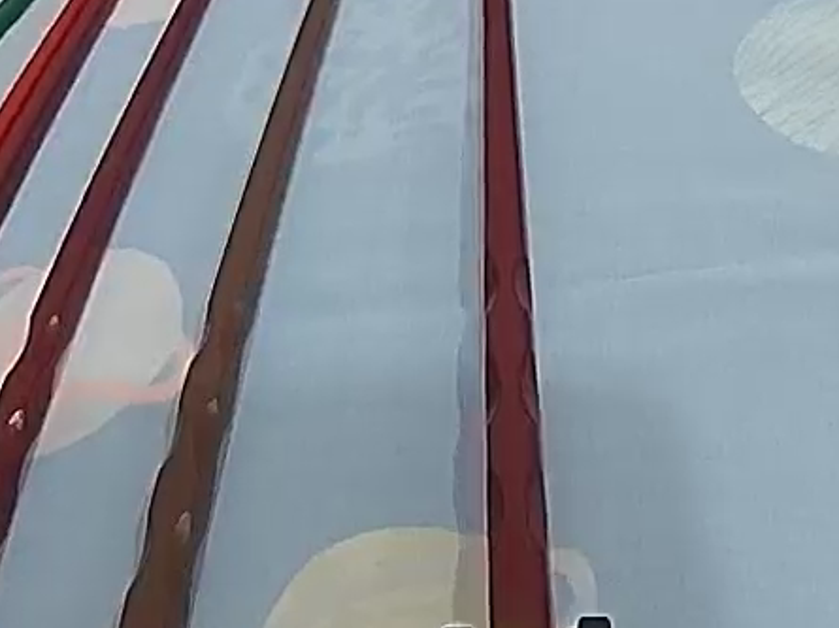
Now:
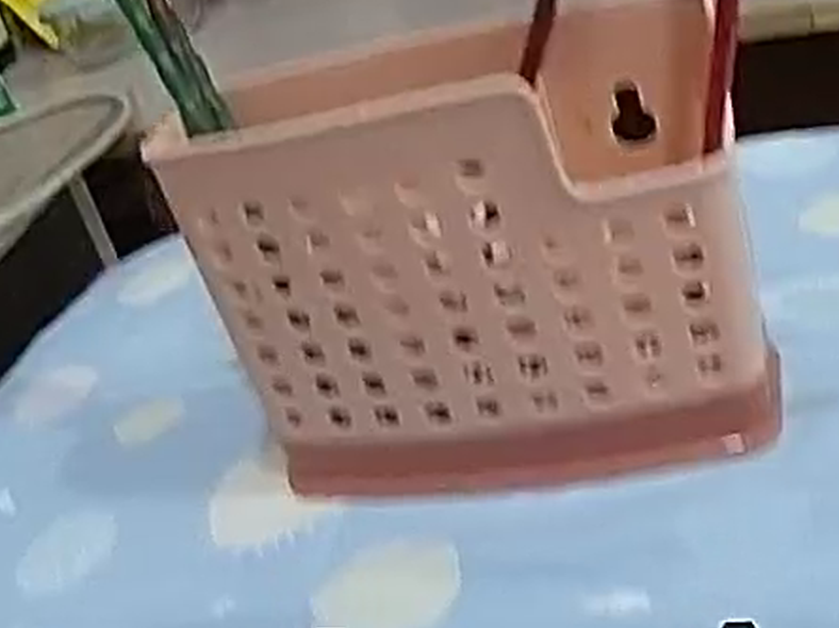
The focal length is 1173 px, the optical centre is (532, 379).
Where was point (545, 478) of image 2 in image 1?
out of view
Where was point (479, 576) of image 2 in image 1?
out of view
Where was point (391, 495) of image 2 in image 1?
out of view
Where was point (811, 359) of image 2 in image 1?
out of view
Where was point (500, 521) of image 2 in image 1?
out of view
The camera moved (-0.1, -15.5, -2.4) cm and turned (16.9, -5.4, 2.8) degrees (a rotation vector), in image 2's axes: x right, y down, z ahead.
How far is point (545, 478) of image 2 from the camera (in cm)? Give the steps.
Match in image 1: out of view, so can't triangulate
Depth by eye ~ 40.4 cm
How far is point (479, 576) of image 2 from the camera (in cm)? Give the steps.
Match in image 1: out of view, so can't triangulate
Depth by eye ~ 37.3 cm
